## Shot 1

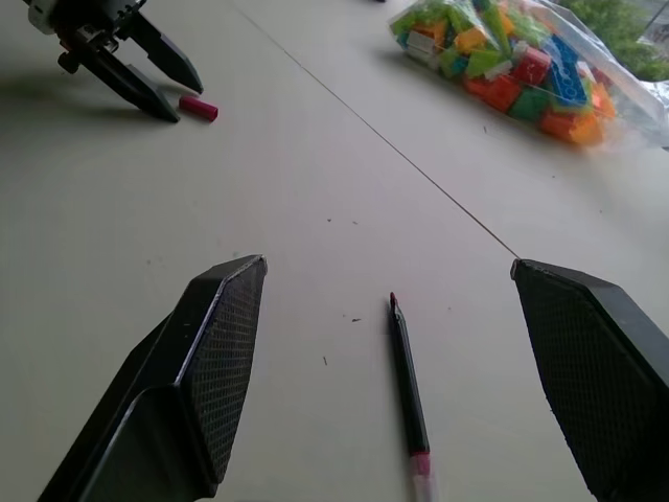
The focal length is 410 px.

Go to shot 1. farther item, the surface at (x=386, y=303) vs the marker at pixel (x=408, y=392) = surface at (x=386, y=303)
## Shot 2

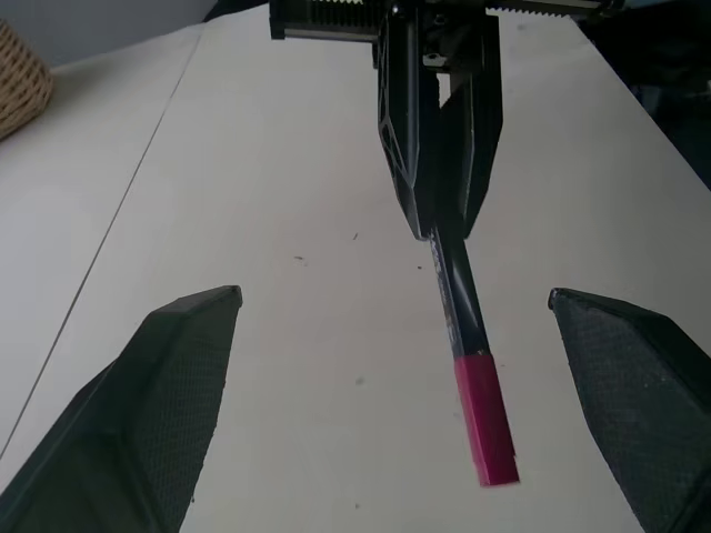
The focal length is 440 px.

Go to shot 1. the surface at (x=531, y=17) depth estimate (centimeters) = 49.0
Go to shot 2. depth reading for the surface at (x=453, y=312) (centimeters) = 11.9
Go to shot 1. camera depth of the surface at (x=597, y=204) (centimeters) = 46.0
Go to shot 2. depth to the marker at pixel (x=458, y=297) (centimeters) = 12.0
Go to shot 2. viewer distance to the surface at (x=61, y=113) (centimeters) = 49.0
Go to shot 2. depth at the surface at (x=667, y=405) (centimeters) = 6.4
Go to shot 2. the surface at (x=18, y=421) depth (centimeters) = 23.3
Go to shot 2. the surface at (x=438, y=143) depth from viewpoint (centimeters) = 13.1
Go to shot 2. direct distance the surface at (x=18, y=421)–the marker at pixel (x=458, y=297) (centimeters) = 24.9
